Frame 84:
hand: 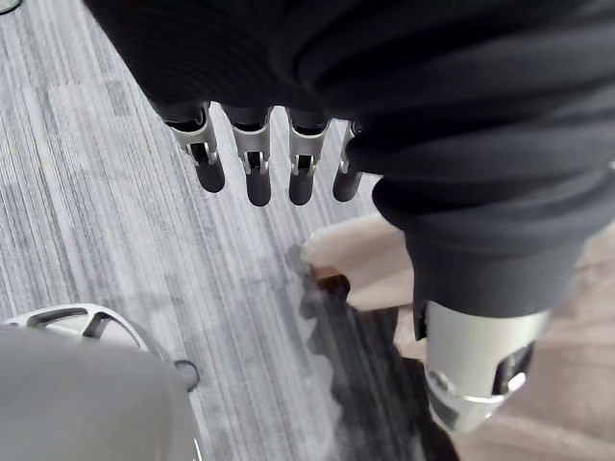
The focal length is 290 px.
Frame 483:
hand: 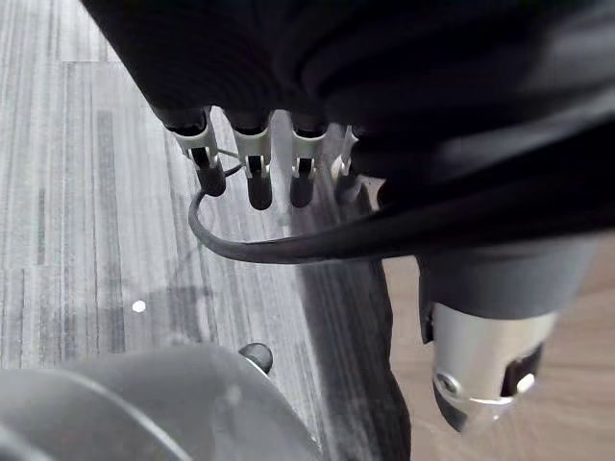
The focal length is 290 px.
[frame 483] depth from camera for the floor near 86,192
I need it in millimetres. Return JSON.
{"value_mm": 548}
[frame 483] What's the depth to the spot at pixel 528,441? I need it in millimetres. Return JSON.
{"value_mm": 283}
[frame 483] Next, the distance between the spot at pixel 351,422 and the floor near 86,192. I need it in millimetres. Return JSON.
{"value_mm": 646}
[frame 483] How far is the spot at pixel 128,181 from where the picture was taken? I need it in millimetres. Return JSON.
{"value_mm": 571}
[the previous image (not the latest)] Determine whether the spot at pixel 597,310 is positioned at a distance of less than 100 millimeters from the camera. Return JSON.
{"value": false}
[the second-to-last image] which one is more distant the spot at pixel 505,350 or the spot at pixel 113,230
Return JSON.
{"value": "spot at pixel 113,230"}
